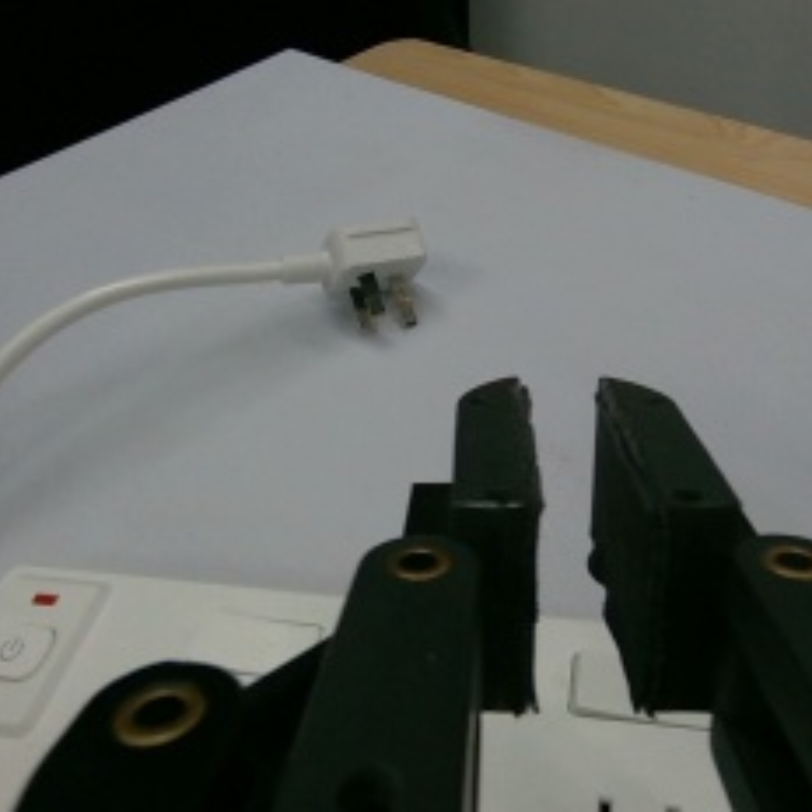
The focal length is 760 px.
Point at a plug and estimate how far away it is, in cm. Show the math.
Pixel: (376, 253)
Edges: (374, 225), (374, 316)
Size in the image = 316 - 225 = 91 px
Real size ≈ 3.3 cm
Distance = focal length · real size / size in the image = 760 · 3.3 / 91 = 27.6 cm
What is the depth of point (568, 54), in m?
1.590
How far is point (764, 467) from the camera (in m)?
0.228
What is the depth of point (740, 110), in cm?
142.5
